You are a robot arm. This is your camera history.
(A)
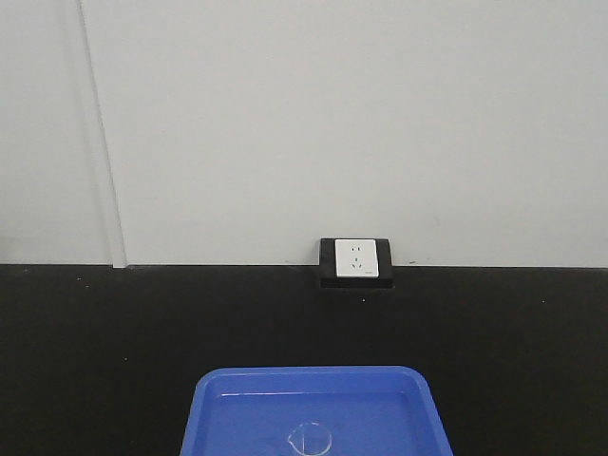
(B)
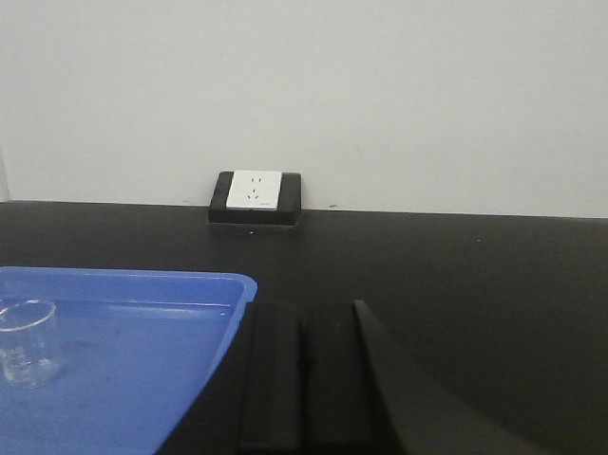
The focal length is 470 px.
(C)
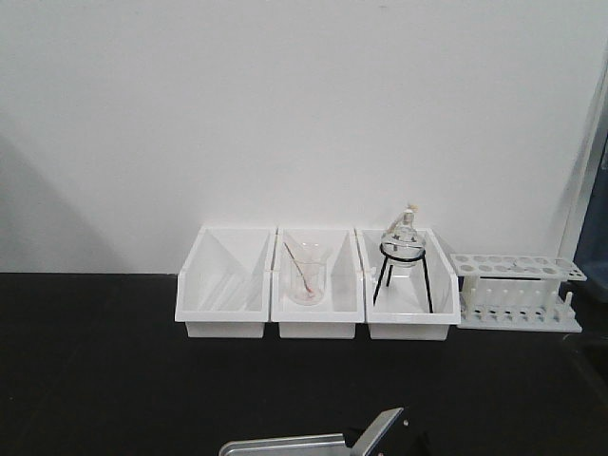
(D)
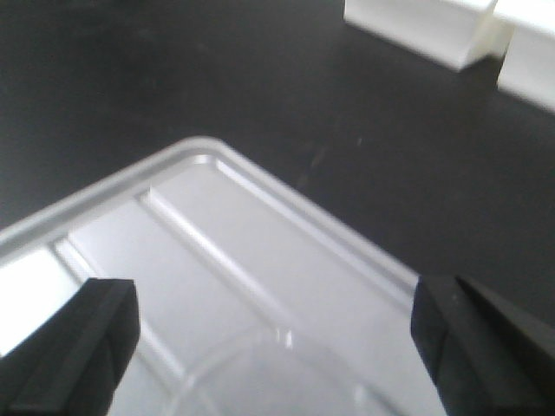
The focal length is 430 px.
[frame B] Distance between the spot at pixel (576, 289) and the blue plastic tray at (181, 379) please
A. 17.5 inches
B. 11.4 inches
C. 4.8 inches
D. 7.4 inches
A
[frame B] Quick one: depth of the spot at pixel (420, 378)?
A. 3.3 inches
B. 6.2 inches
A
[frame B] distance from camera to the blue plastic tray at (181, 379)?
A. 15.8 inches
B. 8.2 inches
A
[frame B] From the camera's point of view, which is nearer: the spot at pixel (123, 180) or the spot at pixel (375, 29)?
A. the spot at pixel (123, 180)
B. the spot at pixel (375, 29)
B
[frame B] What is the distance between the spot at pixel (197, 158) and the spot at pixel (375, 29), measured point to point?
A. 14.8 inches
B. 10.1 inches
A
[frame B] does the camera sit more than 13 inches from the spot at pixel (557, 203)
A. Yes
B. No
A
